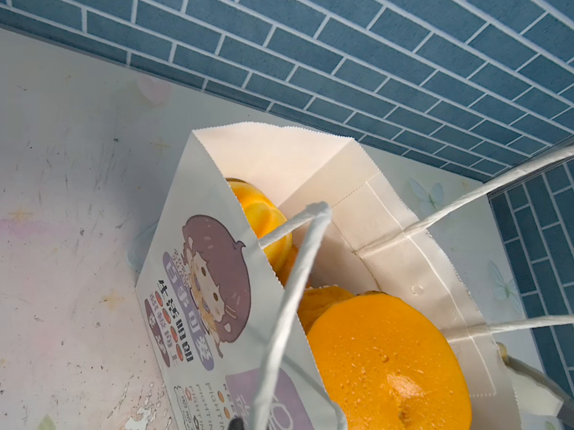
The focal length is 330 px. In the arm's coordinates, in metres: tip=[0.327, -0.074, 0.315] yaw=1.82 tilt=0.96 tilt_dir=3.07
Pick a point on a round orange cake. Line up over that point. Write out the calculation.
Round orange cake: at (388, 378)
Where the gripper would land: (122, 407)
Gap right in the image ≈ 0.094 m
Gap up in the image ≈ 0.014 m
Image right, in the arm's axes = (cos(yaw), sin(yaw)) = (cos(1.82), sin(1.82)) = (-0.247, 0.969)
Image up, in the arm's axes = (-sin(yaw), cos(yaw)) = (-0.969, -0.247)
Move = gap right × image right + gap up × image up = 0.094 × (-0.247, 0.969) + 0.014 × (-0.969, -0.247) = (-0.037, 0.088) m
Goal = tip + move = (0.327, -0.074) + (-0.037, 0.088) = (0.290, 0.014) m
Length of the move = √((-0.037)² + 0.088²) = 0.095 m
Lined up to begin with (within 0.02 m)? 0.095 ≥ 0.02, so no
